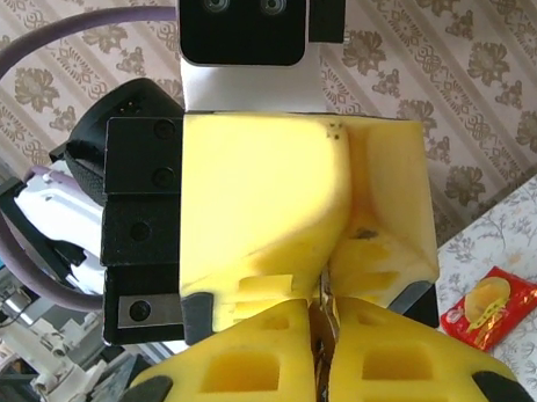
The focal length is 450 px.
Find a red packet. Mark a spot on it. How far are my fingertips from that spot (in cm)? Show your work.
Where the fingertips would meet: pixel (321, 322), depth ≈ 9.3 cm
Red packet: pixel (501, 300), depth ≈ 46.8 cm
Ahead = object depth - fingertip depth = 46.8 - 9.3 = 37.5 cm
Right of the fingertips ≈ 19.3 cm
Down from the fingertips ≈ 12.1 cm
Total distance = sqrt(ahead^2 + right^2 + down^2) = sqrt(37.5^2 + 19.3^2 + 12.1^2) = 43.9 cm
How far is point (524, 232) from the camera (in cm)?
56.3
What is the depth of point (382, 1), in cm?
67.8
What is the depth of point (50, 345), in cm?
117.3
